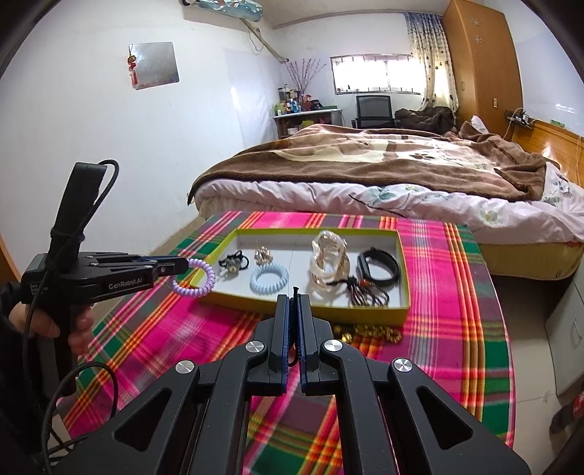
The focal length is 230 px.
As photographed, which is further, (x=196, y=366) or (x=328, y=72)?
(x=328, y=72)

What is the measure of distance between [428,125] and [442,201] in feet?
6.152

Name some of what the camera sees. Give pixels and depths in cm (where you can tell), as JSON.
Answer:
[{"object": "box", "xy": [401, 263], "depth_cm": 26.8}, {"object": "thin black elastic cord", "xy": [295, 292]}]

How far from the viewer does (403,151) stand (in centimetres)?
108.1

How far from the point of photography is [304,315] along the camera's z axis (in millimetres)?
96

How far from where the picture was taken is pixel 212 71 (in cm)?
145.8

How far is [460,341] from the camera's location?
179 mm

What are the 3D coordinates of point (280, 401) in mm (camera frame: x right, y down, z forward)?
(-9, 147, 175)

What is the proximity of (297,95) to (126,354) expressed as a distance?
311.5cm

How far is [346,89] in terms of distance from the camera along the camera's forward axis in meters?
2.291

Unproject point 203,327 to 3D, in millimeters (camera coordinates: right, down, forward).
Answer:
(-113, 107, 264)

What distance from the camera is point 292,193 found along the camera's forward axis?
2.489 ft

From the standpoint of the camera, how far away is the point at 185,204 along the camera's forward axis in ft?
5.132

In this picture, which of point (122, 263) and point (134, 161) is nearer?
point (122, 263)

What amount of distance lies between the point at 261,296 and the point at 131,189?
1.351m

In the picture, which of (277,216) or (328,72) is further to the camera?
(328,72)

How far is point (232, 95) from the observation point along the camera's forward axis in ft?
5.784

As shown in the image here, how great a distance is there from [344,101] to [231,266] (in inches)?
112.07
